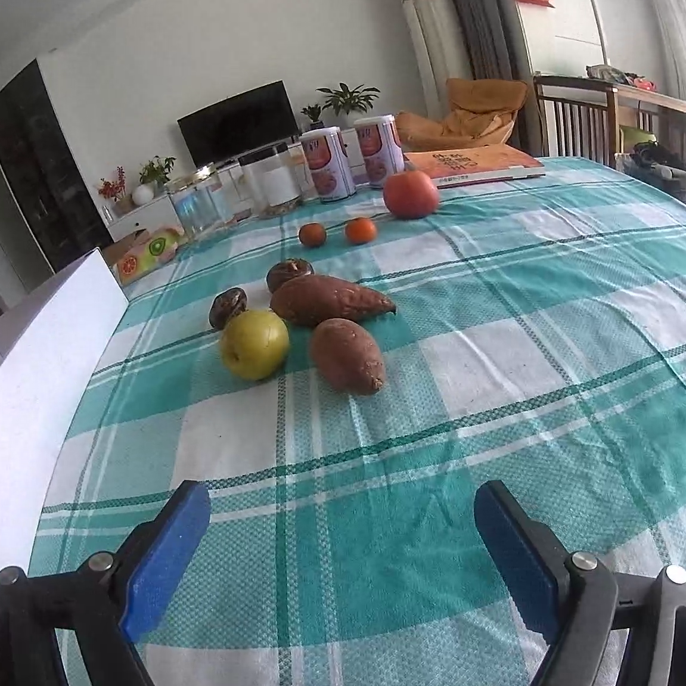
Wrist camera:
Which way, right or left, is the correct direction to pan the camera to centre the book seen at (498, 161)?
Options: left | right
right
Seen from the camera, which direction should I sweep my arm to get from the book over to the apple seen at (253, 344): left or right?
Options: left | right
left
